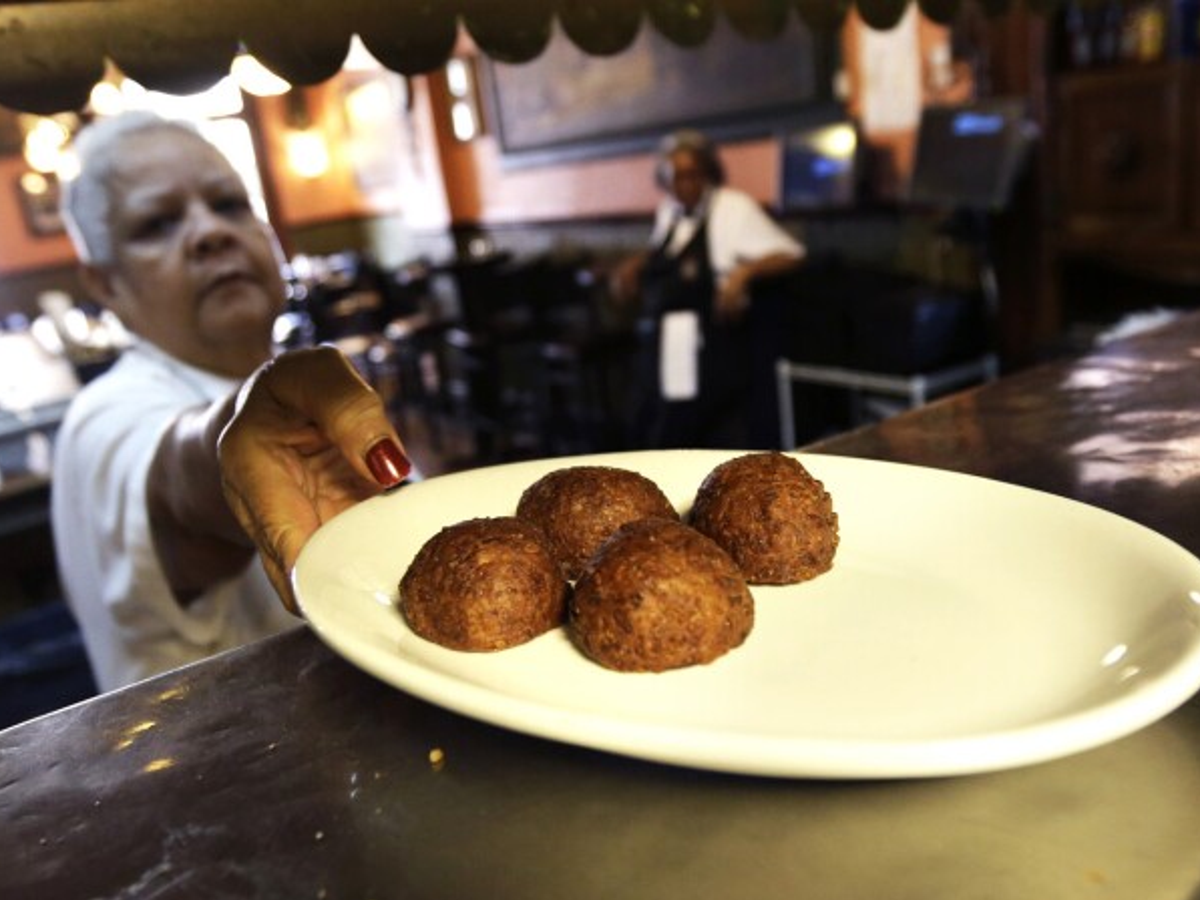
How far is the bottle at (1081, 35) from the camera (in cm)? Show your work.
Opposite edges: (1076, 3), (1083, 67)
True size ≈ 24.8 cm
Size in pixels = √((1083 - 1076)² + (67 - 3)²) = 64 px
Focal length ≈ 1100 px
Distance from the camera = focal length × true size / size in pixels = 1100 × 24.8 / 64 = 426.2 cm
